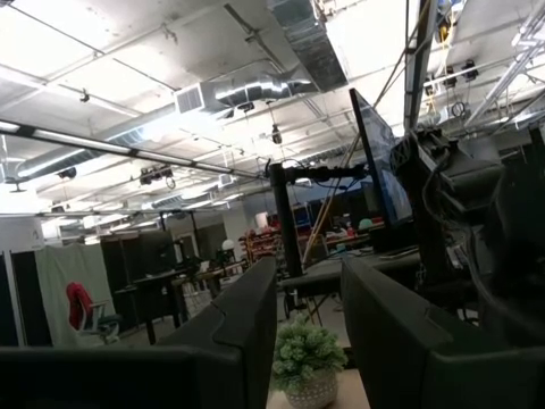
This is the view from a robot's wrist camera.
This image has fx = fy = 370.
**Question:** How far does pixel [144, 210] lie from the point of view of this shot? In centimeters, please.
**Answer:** 535.1

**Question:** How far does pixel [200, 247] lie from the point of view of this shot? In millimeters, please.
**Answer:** 5185

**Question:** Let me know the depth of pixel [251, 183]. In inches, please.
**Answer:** 213.6

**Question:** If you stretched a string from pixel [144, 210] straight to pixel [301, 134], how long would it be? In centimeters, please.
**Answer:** 254.5

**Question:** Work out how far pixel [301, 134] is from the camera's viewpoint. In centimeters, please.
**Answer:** 544.1

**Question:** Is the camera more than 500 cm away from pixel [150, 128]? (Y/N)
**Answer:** N

